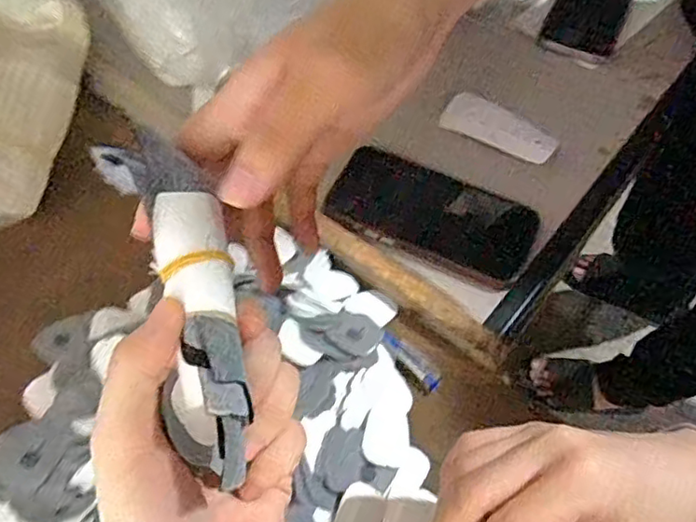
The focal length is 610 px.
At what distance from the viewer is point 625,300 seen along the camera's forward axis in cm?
126.7

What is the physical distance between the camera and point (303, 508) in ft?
1.183

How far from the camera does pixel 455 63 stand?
58.7 cm

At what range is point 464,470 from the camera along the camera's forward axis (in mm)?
295

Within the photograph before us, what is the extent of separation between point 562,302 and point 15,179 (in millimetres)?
1114

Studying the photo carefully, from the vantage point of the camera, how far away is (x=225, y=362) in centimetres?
21.4

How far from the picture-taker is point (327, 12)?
0.237 m

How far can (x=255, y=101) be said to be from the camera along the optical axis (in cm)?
24.7

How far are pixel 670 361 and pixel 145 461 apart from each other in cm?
110.9

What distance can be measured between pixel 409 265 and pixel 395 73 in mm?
242

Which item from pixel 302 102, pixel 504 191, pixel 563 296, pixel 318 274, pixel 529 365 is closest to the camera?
pixel 302 102

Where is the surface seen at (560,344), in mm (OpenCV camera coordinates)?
(444, 175, 1268)

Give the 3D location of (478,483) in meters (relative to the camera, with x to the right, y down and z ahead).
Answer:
(0.061, 0.103, 0.282)

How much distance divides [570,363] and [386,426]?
2.818 ft

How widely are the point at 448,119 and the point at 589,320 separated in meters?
0.881

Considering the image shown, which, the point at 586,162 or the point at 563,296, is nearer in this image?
the point at 586,162

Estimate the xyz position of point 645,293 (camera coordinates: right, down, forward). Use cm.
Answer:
(59.2, 6.4, 120.6)

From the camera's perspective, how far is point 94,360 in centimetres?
40.8

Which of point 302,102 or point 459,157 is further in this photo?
point 459,157

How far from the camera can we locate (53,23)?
1.628 ft

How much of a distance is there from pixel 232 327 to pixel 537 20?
542 mm

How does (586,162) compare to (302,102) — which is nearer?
(302,102)

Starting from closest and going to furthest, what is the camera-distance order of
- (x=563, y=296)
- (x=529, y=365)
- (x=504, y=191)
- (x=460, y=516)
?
(x=460, y=516) → (x=504, y=191) → (x=529, y=365) → (x=563, y=296)
